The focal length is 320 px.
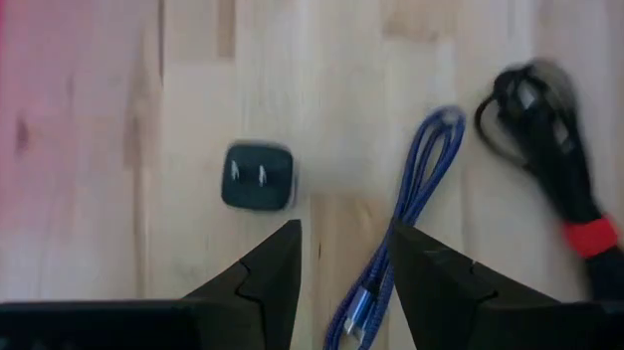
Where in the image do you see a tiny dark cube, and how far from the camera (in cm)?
(258, 177), 15.1 cm

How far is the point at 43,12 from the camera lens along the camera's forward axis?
201 millimetres

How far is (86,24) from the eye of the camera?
200 mm

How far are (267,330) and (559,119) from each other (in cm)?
19.1

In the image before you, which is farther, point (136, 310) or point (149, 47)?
point (149, 47)

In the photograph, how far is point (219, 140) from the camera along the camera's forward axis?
0.193 m

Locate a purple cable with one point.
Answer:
[406,210]

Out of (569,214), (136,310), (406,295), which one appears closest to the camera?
(136,310)

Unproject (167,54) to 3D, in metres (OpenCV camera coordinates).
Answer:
(-0.088, -0.074, 0.198)

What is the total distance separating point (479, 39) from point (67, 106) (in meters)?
0.254

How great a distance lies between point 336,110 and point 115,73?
136 mm

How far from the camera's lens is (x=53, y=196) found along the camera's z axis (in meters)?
0.190

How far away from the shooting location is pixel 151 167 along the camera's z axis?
0.191 metres

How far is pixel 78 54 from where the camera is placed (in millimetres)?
198

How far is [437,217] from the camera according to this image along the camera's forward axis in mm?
186

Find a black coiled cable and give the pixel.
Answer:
(548,160)

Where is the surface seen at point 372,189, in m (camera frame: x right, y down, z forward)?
(0.036, 0.008, 0.189)

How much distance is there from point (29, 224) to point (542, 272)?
0.300 m

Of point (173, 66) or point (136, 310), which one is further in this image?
point (173, 66)

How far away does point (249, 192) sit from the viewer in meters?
0.149
